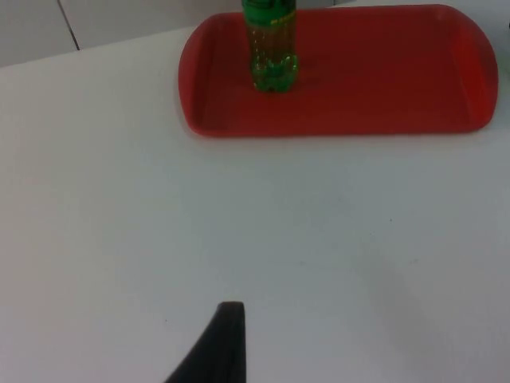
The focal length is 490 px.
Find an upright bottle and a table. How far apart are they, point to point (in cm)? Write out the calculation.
Upright bottle: pixel (271, 49), depth ≈ 56.8 cm
Table: pixel (119, 199), depth ≈ 52.8 cm
Difference in the image plane ≈ 23.9 cm
Depth difference = 56.8 − 52.8 = 4.0 cm
Total distance = √(difference in the image plane² + depth difference²) = √(23.9² + 4.0²) = 24.2 cm
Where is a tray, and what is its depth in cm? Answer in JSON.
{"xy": [382, 103], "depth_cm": 58.6}
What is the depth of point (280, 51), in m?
0.575
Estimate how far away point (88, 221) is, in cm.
51.2
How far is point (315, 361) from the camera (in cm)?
39.9
